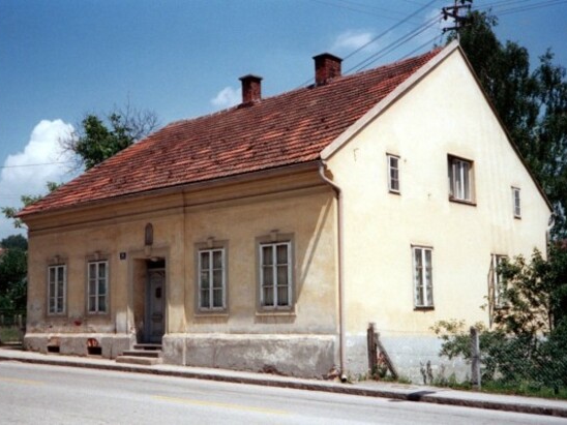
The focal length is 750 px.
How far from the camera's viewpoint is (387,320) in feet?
57.7

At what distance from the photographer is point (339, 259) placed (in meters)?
16.5

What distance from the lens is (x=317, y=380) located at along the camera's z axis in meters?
16.2

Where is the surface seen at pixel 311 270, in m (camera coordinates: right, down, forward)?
(0.65, 1.31, 16.97)

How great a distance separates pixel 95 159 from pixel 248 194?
1933 centimetres

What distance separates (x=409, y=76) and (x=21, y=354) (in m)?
14.7

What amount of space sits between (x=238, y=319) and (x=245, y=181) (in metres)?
3.38

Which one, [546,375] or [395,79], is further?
[395,79]

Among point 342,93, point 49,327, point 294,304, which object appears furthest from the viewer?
point 49,327

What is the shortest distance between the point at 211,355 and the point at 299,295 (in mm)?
3147

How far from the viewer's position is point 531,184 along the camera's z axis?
24.8m

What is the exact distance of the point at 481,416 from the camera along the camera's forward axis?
37.6ft

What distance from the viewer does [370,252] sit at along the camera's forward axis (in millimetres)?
17411

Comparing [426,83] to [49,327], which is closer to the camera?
[426,83]

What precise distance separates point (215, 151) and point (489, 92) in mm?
18859

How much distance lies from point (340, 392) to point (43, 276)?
13686 millimetres

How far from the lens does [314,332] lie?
1675 centimetres

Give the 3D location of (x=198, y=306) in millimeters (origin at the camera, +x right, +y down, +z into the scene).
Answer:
(-2209, 2437, 19372)

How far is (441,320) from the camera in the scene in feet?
63.5

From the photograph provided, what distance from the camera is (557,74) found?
36583 mm

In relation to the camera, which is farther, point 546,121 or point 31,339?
point 546,121

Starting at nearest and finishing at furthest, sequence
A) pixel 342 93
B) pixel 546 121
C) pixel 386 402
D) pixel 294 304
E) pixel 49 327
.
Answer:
pixel 386 402
pixel 294 304
pixel 342 93
pixel 49 327
pixel 546 121

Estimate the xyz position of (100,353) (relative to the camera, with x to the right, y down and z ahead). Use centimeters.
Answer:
(-543, 418, 2226)
